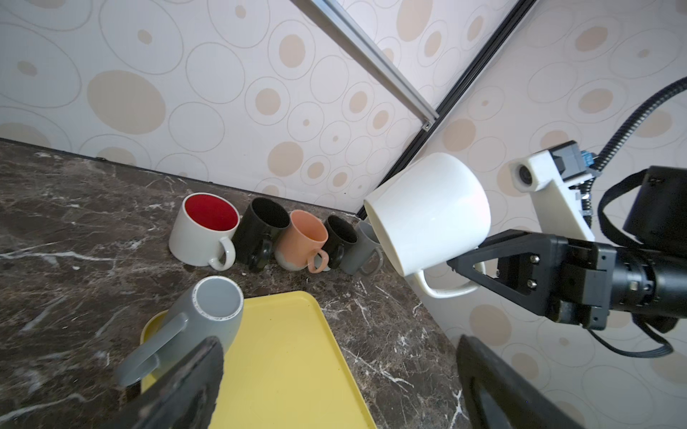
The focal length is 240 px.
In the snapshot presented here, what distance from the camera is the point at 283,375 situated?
0.341 meters

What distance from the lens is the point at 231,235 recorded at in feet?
1.249

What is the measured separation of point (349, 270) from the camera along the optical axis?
2.018 ft

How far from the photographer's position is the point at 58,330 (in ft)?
0.800

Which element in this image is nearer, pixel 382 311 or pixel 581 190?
pixel 581 190

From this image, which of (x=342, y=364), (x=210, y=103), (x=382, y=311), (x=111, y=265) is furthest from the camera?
(x=382, y=311)

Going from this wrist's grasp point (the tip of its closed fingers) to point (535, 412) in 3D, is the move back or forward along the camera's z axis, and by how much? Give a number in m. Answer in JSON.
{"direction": "back", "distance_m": 0.036}

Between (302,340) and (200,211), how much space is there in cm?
26.3

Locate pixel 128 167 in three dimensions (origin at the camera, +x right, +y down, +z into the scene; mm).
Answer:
(-396, -84, 448)

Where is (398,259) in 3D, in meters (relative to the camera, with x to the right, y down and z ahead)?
(0.050, 0.036, 0.207)

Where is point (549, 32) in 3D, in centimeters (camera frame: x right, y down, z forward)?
(57.9, -47.4, 66.5)

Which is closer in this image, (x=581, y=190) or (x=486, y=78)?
(x=581, y=190)

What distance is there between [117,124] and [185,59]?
0.168m

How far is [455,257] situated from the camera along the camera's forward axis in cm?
23.1

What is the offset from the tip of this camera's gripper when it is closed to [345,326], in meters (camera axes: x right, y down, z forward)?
(0.011, 0.159, 0.388)

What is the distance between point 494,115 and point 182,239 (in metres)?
0.863

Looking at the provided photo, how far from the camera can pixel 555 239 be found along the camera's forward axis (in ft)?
0.681

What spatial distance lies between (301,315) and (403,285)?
1.370 ft

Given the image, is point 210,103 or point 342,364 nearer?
point 342,364

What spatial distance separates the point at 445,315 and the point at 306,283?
0.511 metres

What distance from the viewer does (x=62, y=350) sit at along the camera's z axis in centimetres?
23.6

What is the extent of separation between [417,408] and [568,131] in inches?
28.28

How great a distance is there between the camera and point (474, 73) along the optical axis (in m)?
0.765

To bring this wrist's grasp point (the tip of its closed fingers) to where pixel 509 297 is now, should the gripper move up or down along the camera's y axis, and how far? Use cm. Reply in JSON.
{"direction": "down", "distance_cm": 2.0}

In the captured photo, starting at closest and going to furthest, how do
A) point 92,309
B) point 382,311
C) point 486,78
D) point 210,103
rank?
point 92,309, point 210,103, point 382,311, point 486,78

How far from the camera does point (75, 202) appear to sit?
13.60 inches

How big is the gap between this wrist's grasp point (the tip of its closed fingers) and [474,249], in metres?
0.189
